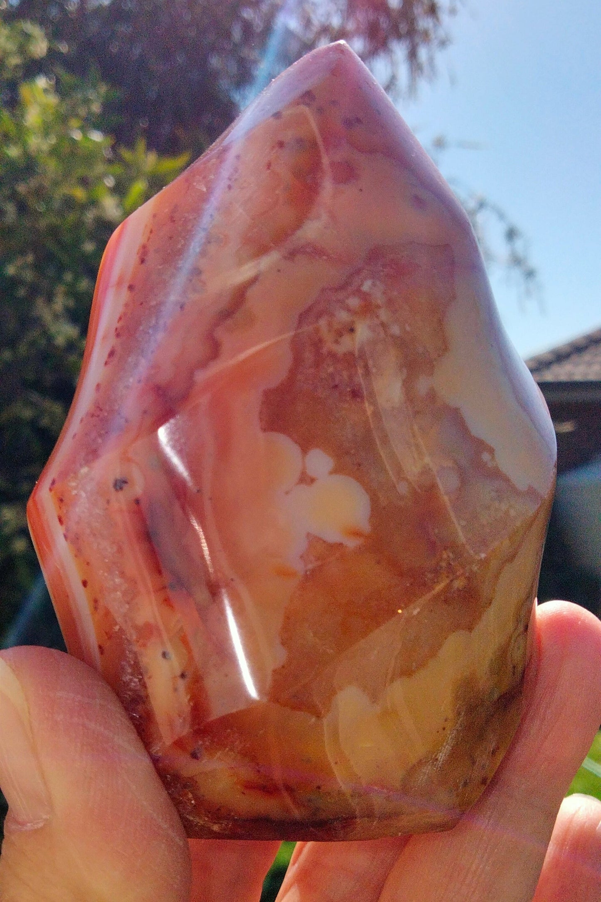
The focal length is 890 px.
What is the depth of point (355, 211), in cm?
11.7
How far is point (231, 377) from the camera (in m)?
0.110
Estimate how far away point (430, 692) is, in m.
0.114
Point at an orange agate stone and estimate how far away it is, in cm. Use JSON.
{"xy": [305, 476], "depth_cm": 10.9}
